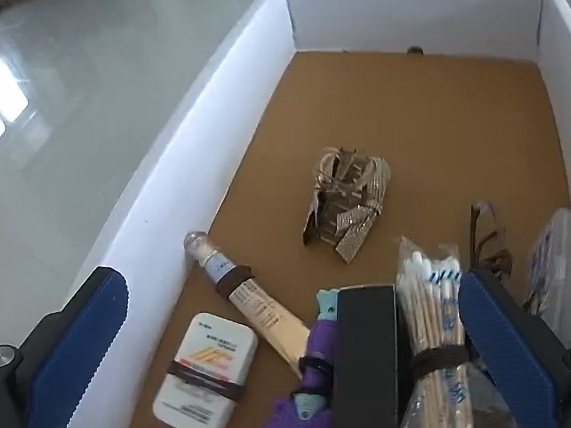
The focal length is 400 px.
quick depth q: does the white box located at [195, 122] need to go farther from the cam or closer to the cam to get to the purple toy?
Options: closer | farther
closer

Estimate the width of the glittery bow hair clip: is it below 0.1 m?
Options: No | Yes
Yes

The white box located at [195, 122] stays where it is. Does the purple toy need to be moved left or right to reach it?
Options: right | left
left

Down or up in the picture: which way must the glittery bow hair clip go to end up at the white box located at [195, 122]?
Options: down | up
up

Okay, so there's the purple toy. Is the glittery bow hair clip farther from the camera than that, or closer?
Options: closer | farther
farther

